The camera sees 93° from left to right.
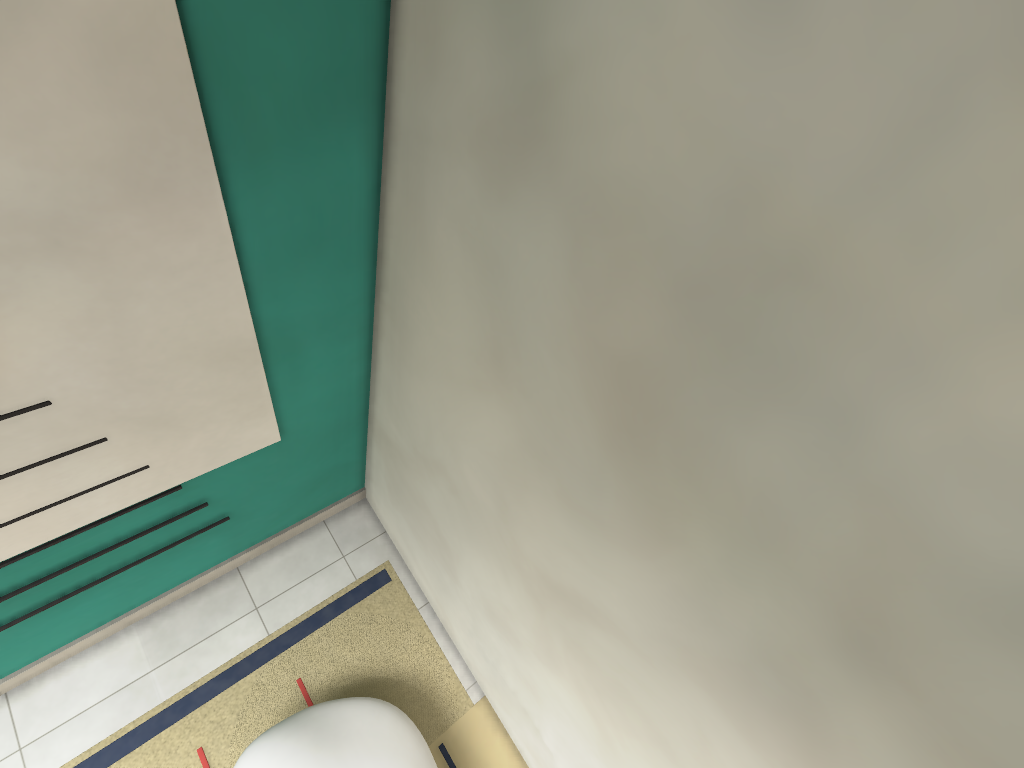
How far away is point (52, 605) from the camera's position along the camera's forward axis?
1151mm

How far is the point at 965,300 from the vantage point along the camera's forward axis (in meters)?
0.298

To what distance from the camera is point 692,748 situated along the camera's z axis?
2.433ft

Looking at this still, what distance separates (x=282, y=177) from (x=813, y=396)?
722 mm

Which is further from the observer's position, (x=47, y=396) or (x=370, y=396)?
(x=370, y=396)

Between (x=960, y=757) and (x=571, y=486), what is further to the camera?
(x=571, y=486)

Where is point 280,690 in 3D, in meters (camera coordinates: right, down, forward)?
(-0.706, 0.934, 1.492)

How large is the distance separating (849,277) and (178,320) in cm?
87.1

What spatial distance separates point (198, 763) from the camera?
53.37 inches

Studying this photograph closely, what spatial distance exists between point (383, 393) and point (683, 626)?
0.862 m

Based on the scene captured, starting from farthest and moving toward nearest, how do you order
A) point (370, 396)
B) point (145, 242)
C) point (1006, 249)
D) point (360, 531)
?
point (360, 531) → point (370, 396) → point (145, 242) → point (1006, 249)

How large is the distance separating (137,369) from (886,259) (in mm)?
974

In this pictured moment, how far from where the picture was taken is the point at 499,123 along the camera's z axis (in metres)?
0.550

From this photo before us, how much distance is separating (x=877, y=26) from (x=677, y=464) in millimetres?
392

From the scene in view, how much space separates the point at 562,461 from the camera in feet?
2.349

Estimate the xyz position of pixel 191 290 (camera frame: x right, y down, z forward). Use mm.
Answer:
(-485, -142, 741)

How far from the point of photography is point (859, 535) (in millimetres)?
408

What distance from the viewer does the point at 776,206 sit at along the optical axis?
0.360 metres

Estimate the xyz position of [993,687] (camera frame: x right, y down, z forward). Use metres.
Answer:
(0.366, 0.230, 0.372)

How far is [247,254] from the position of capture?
0.768 metres

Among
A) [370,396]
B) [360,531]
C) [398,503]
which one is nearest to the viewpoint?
[370,396]

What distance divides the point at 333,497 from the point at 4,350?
1.177 meters

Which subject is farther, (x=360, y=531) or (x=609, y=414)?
(x=360, y=531)
